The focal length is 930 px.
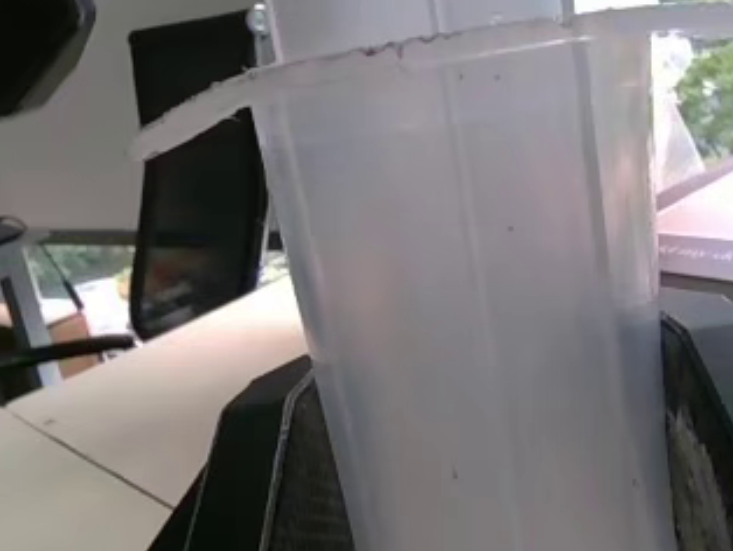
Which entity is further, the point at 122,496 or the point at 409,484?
the point at 122,496

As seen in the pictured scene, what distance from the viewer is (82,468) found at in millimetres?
508

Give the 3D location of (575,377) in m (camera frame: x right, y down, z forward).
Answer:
(0.018, 0.009, 0.080)

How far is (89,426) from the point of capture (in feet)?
1.840

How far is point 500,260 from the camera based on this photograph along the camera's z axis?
77 millimetres

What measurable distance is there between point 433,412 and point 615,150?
2.8 centimetres

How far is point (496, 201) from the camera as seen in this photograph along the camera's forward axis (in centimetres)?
7.6

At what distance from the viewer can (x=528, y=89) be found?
0.074 m

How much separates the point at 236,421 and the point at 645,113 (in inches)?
1.82

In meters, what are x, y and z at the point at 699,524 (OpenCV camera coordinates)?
(0.029, 0.022, 0.078)

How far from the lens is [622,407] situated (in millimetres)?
82

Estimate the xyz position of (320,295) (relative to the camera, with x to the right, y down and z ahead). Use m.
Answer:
(-0.004, 0.002, 0.084)

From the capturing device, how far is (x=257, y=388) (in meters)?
0.094

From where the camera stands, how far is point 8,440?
56.5cm

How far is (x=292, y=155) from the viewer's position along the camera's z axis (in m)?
0.080

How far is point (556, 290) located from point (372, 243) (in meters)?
0.016

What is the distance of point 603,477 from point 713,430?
14mm

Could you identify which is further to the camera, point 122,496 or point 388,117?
point 122,496

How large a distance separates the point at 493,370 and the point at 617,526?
0.020 m
